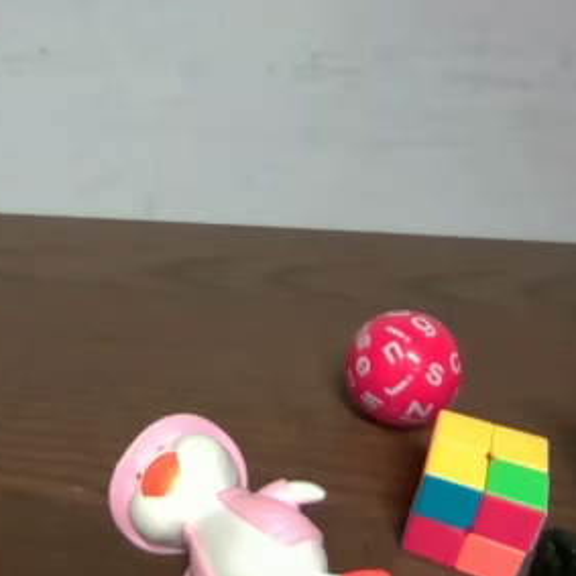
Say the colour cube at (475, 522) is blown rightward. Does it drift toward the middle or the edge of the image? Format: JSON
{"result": "the edge"}
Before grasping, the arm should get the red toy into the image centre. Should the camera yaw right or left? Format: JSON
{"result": "right"}
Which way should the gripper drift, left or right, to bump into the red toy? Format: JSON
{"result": "right"}
